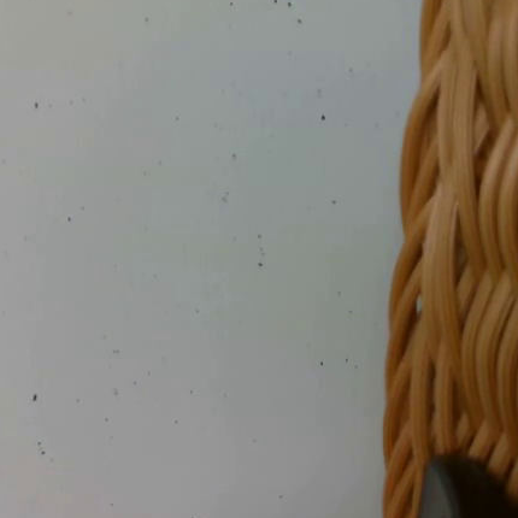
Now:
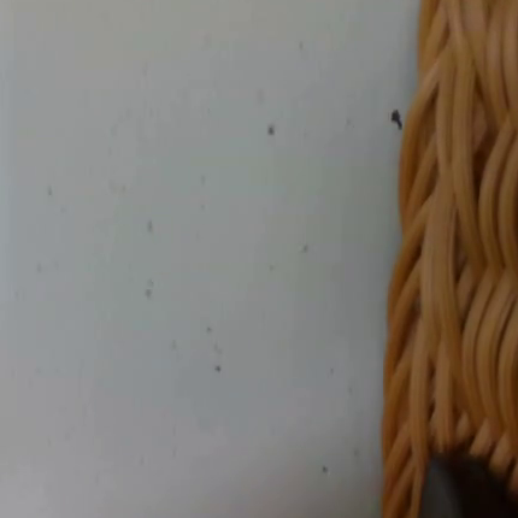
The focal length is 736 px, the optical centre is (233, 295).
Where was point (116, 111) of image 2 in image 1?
[226, 78]
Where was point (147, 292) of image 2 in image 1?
[224, 198]
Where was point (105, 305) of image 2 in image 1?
[196, 199]
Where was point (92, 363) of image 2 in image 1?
[181, 235]
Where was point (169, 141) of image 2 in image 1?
[256, 104]
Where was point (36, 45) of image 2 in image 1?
[188, 27]
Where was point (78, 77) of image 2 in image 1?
[208, 52]
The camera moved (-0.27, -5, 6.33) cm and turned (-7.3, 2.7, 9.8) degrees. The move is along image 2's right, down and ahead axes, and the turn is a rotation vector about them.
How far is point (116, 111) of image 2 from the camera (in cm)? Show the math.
In image 1: (226, 78)
Lens distortion: small
With the camera's turn undone = (226, 78) rotated by (7.3, -2.7, -9.8) degrees = (143, -21)
Parallax in y = -21 - 111 = -132 px
Pixels from centre = -21 - 295 = -316 px
Depth = (focal length * move down - pixels from centre * move ahead) / parallax = (736 * (-5) - (-316) * 6.33) / (-132) = (-3680 - (-2000.28)) / (-132) = -1679.72 / (-132) = 12.7 cm
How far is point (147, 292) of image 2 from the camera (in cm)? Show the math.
In image 1: (224, 198)
Lens distortion: small
With the camera's turn undone = (224, 198) rotated by (7.3, -2.7, -9.8) degrees = (164, 107)
Parallax in y = 107 - 292 = -185 px
Pixels from centre = 107 - 295 = -188 px
Depth = (focal length * move down - pixels from centre * move ahead) / parallax = (736 * (-5) - (-188) * 6.33) / (-185) = (-3680 - (-1190.04)) / (-185) = -2489.96 / (-185) = 13.5 cm
